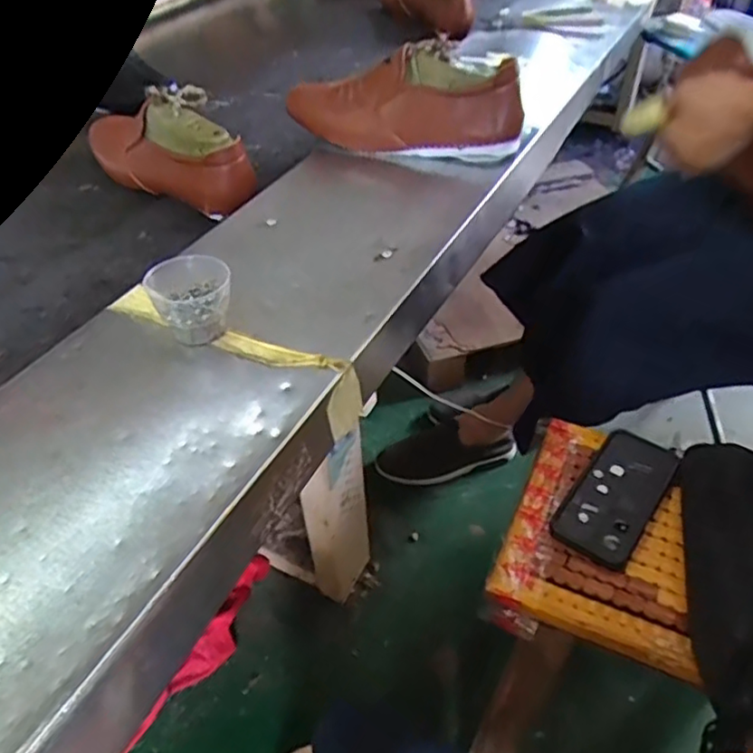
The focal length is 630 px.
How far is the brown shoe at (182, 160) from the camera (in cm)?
74.8
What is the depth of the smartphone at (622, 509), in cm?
66.5
